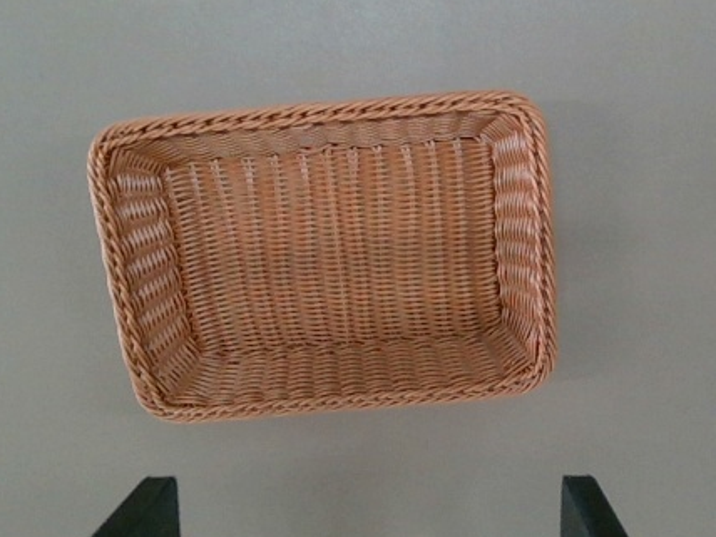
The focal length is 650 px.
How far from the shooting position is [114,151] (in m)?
0.497

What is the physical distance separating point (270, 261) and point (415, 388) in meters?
0.164

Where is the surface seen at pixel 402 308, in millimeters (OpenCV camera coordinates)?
(40, 35, 571)

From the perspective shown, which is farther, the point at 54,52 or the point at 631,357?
the point at 631,357

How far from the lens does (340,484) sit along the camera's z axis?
0.621m

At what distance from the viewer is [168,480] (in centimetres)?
16.1

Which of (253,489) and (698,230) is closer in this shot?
(698,230)

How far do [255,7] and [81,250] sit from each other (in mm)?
253

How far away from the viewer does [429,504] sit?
621mm

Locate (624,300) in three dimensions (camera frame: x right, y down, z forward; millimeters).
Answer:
(237, 28, 559)

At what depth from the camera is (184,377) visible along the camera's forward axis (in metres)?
0.569

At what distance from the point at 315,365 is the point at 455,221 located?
17.3cm

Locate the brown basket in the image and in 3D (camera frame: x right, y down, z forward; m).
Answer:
[317, 112], at (-0.029, -0.114, 0.477)

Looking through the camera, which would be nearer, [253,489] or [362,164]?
[362,164]

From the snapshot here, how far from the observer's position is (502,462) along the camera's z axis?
606 mm

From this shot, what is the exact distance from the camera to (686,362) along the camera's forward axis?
570 millimetres

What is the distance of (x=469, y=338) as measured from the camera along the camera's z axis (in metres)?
0.570

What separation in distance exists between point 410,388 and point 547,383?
5.51 inches
